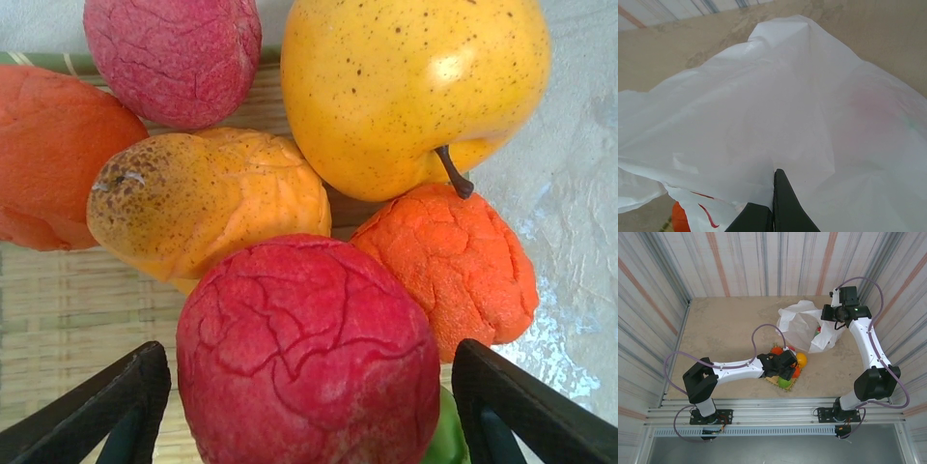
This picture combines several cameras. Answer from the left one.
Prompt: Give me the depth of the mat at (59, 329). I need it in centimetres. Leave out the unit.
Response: 15.8

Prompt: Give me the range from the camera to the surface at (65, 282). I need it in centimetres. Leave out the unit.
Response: 16.0

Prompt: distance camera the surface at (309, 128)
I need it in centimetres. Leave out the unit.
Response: 10.7

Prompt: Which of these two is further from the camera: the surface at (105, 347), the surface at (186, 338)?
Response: surface at (105, 347)

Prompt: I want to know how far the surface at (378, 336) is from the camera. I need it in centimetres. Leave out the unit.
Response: 7.1

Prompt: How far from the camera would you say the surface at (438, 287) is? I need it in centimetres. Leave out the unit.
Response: 10.6

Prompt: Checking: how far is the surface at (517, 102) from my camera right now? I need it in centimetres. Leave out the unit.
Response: 9.6

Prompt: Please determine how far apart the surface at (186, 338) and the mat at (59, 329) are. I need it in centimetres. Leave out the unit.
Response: 11.0

